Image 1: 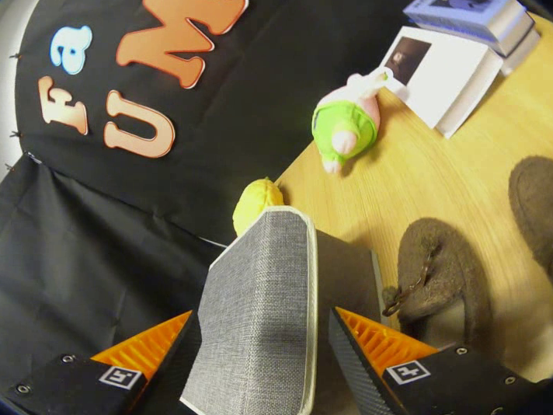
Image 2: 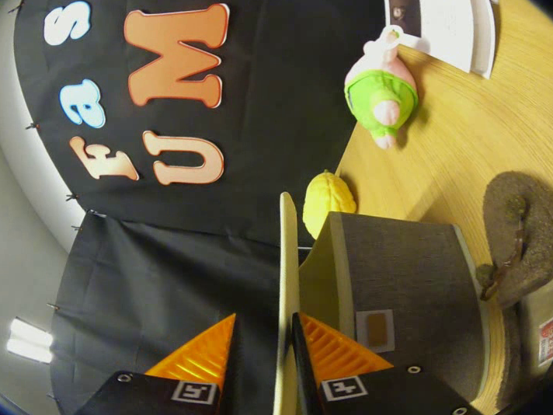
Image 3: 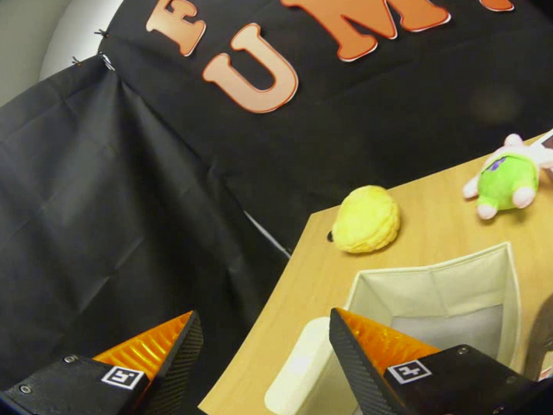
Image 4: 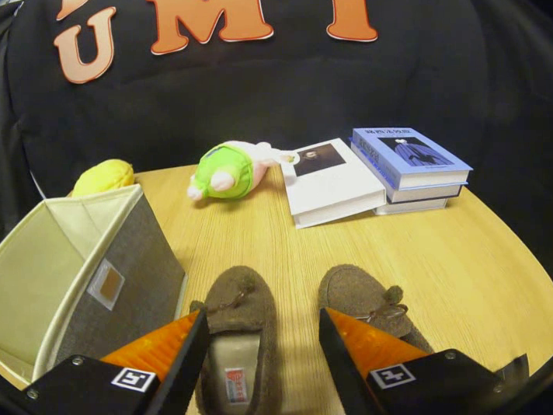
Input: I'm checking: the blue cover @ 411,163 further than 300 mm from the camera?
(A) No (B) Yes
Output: B
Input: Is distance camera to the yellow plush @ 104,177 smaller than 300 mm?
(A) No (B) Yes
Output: A
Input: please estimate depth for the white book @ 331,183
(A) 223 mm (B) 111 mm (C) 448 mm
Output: C
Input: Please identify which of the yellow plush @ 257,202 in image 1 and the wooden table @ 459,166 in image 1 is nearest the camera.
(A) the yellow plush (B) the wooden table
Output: B
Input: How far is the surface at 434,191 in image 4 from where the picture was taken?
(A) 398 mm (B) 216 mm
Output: A
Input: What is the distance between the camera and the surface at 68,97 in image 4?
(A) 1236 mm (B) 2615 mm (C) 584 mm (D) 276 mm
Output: C
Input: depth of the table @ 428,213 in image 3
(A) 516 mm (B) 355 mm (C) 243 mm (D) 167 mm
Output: A
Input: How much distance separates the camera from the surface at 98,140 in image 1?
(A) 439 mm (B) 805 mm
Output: B
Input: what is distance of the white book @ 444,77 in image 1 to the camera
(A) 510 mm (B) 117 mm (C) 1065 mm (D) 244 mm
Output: D
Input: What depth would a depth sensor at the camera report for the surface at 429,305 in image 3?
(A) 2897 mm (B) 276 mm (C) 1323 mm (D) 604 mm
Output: B
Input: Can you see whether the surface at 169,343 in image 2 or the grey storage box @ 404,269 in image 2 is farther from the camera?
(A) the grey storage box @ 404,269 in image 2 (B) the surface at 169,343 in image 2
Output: B
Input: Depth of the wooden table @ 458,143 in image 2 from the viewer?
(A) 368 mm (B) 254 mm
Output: B
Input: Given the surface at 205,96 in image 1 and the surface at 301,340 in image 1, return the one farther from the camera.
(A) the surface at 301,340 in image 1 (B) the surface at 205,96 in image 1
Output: B
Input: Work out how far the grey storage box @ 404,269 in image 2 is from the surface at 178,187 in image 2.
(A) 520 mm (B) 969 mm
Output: B
